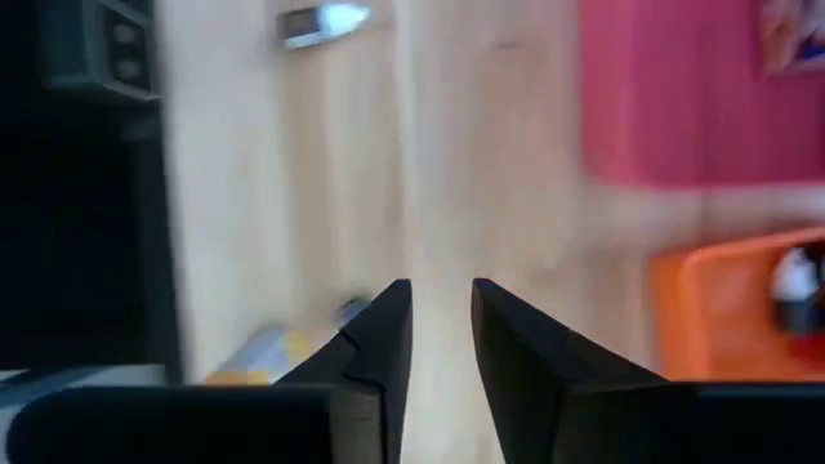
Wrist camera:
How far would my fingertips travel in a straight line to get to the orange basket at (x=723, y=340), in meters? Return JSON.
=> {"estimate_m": 0.24}
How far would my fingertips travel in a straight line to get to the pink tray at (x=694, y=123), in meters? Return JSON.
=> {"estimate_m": 0.23}
